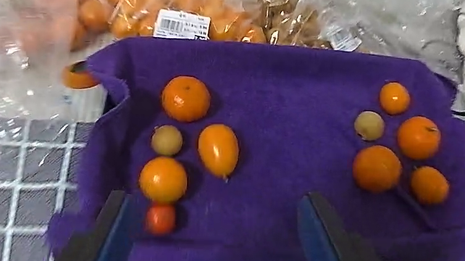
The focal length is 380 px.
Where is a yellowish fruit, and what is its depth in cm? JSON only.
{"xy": [166, 140], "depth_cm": 29.7}
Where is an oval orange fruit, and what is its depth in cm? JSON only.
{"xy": [218, 148], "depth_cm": 29.0}
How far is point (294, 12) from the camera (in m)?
0.41
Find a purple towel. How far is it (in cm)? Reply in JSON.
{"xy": [285, 157], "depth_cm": 31.9}
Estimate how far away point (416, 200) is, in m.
0.30
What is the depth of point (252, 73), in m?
0.37
